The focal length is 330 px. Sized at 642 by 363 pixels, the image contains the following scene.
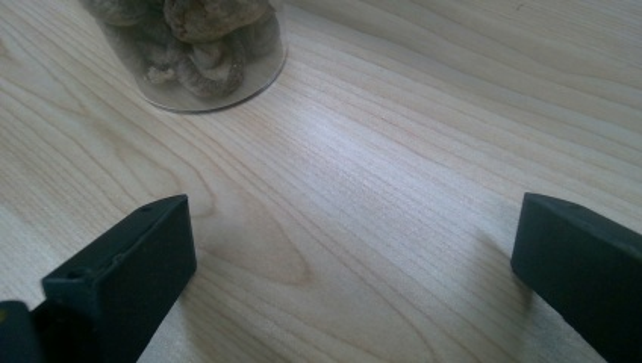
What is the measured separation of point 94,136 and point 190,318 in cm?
6.3

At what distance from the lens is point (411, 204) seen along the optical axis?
0.286 feet

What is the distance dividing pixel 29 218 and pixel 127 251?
2.24 inches

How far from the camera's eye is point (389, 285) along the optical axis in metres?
0.078

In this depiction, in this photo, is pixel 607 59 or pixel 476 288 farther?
pixel 607 59

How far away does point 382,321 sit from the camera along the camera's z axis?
75mm

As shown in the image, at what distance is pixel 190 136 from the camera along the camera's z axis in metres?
0.098

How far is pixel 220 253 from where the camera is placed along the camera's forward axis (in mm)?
82

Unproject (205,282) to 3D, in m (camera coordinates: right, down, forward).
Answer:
(-0.028, 0.024, 0.079)

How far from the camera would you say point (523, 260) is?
0.070 meters

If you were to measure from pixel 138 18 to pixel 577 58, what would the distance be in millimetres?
137

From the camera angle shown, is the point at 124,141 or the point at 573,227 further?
the point at 124,141

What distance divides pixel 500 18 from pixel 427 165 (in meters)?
0.074

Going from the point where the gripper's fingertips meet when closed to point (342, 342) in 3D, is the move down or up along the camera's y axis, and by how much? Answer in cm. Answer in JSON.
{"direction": "down", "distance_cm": 2.9}

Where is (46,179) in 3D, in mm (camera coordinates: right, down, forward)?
(-77, -1, 92)

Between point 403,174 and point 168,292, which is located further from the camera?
point 403,174

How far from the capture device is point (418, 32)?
118 mm

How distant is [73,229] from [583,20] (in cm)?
18.1

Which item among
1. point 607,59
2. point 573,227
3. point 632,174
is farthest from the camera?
point 607,59

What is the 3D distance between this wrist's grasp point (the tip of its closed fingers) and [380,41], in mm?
58

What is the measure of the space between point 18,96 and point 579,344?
0.170 m

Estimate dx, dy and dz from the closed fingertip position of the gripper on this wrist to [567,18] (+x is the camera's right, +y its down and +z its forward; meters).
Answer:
(0.083, -0.067, 0.010)

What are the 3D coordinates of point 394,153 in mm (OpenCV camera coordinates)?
(21, -8, 95)

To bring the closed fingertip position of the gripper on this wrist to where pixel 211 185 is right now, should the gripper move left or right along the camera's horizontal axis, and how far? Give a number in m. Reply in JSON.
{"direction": "left", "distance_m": 0.039}

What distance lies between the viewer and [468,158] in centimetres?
9.4

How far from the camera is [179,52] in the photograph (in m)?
0.093

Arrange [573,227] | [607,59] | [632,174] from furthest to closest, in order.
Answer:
[607,59] > [632,174] > [573,227]
